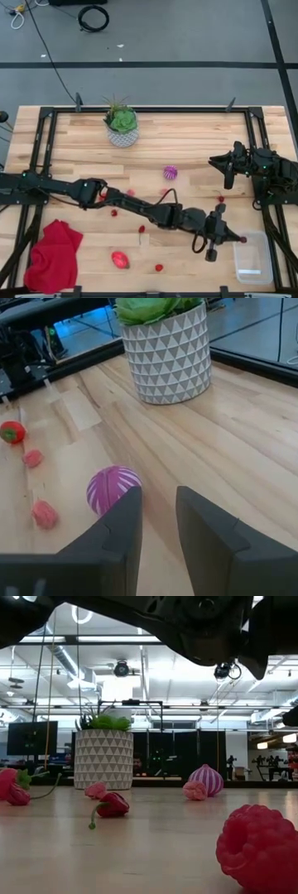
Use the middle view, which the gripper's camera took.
sideways offset of the purple ribbed ball at (112, 488) from fingertips ... 33 mm to the left
